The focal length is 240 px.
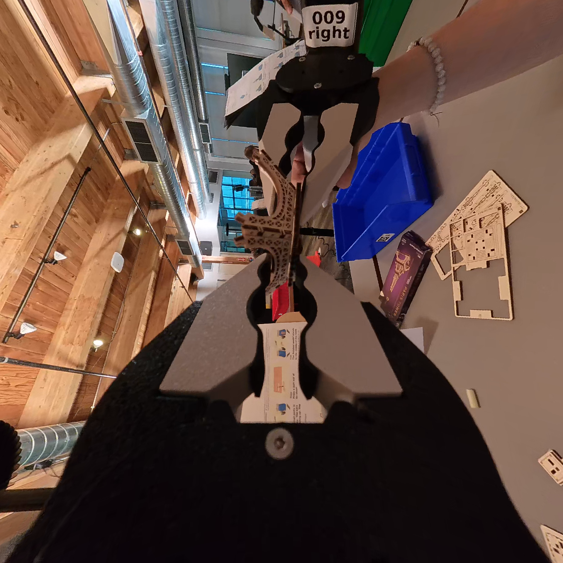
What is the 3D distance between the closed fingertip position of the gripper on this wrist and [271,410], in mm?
534

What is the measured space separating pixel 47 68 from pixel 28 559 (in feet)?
14.517

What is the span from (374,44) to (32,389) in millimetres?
4001

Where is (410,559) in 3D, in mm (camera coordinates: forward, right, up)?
(37, 20, -43)

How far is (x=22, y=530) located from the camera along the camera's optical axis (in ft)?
6.263

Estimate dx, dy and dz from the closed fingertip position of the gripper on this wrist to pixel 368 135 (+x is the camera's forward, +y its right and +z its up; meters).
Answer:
(0.093, 0.090, 0.137)

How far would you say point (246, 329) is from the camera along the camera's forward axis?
83 millimetres

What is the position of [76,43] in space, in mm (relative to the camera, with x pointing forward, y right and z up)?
(2989, -2595, 3014)

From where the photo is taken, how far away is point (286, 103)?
185 millimetres

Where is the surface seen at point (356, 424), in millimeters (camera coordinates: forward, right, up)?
(54, 17, -33)

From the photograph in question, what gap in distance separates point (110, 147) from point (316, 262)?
3.813 m

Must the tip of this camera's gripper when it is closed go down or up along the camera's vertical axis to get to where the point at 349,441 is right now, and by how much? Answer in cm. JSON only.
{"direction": "down", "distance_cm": 4.9}

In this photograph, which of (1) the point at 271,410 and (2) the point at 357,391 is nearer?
(2) the point at 357,391

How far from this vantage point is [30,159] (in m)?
2.430

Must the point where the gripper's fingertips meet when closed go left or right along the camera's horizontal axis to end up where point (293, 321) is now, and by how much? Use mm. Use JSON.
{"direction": "right", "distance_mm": 31}

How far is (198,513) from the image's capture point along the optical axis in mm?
41

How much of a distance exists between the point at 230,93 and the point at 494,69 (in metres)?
1.253

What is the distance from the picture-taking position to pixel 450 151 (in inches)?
17.08

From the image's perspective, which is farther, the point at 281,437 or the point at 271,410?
the point at 271,410

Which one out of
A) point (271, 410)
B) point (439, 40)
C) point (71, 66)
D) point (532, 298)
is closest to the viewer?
point (439, 40)

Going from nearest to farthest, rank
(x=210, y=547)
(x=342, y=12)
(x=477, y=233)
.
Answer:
(x=210, y=547) → (x=342, y=12) → (x=477, y=233)

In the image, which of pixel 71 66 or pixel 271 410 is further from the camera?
pixel 71 66

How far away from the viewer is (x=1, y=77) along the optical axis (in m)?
2.185

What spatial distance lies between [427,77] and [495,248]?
249 millimetres

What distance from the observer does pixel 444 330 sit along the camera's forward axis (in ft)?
1.419

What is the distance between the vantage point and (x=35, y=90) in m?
2.529

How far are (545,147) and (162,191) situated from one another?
16.468 feet
